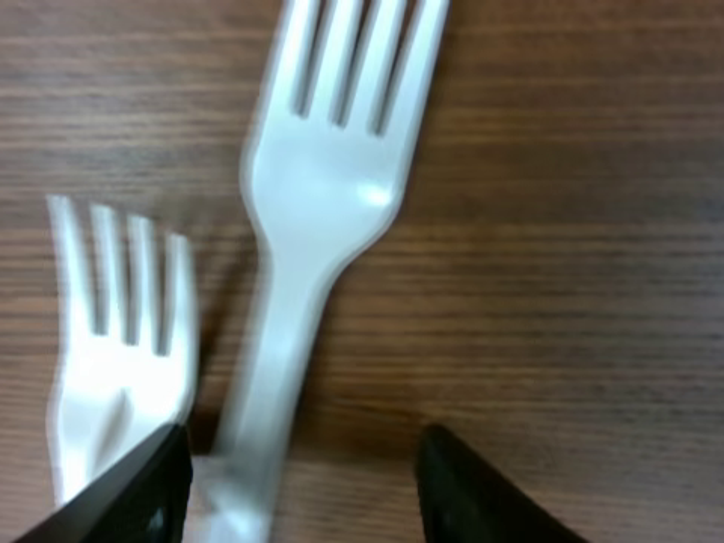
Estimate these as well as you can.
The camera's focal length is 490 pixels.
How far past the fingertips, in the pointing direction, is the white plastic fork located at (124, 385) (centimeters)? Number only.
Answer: 1.0
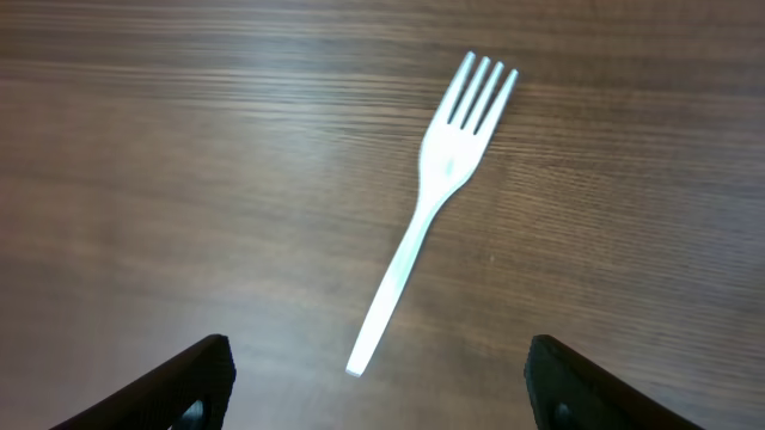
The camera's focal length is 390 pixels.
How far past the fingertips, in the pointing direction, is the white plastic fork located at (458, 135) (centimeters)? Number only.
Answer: 10.4
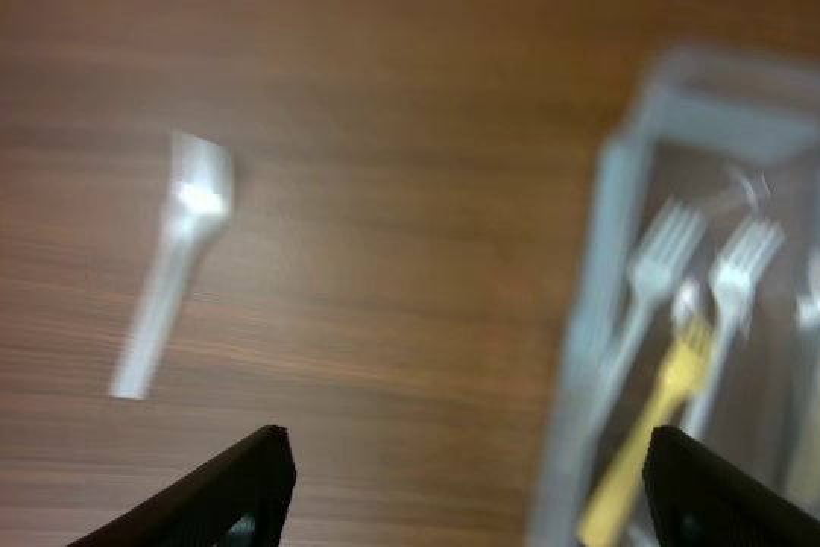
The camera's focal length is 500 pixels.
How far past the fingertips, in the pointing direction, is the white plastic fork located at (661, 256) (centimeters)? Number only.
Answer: 21.4
